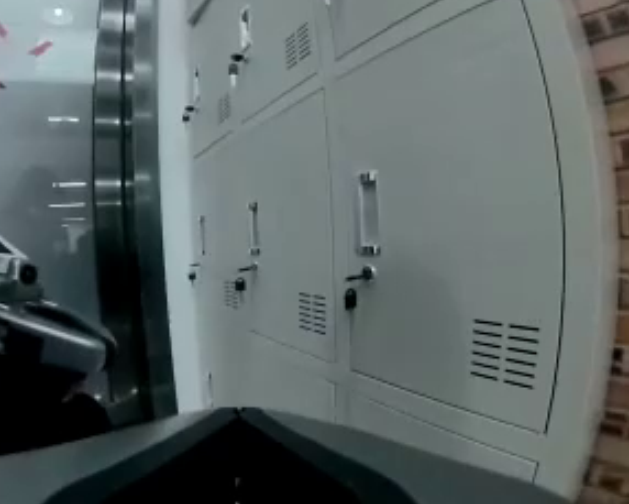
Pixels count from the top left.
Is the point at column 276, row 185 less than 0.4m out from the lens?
no

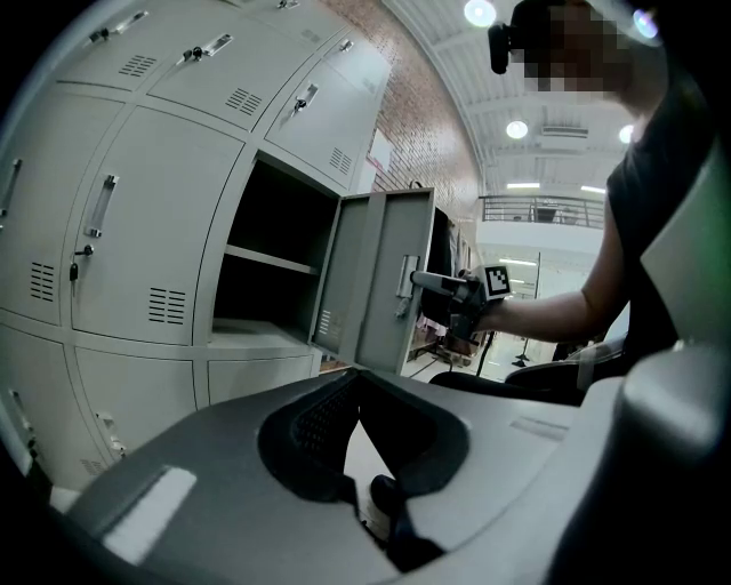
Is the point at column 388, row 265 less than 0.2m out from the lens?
no

